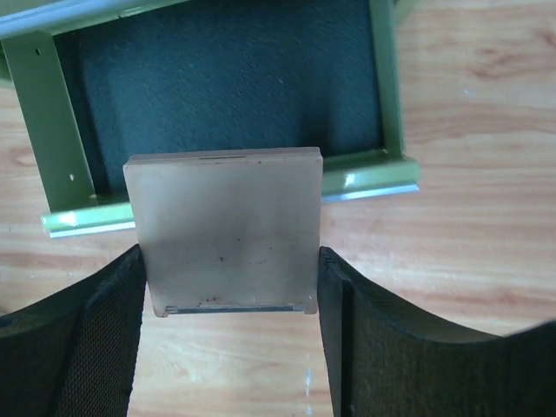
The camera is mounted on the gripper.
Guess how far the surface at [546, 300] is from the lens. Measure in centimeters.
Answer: Looks like 28.5 cm.
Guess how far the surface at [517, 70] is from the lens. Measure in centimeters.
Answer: Looks like 26.2 cm.
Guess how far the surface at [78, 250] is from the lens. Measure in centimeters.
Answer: Looks like 31.4 cm.
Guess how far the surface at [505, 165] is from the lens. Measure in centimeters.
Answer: Looks like 27.3 cm.
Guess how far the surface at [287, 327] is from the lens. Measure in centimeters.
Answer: Looks like 30.8 cm.
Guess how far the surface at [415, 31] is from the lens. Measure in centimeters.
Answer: Looks like 26.3 cm.
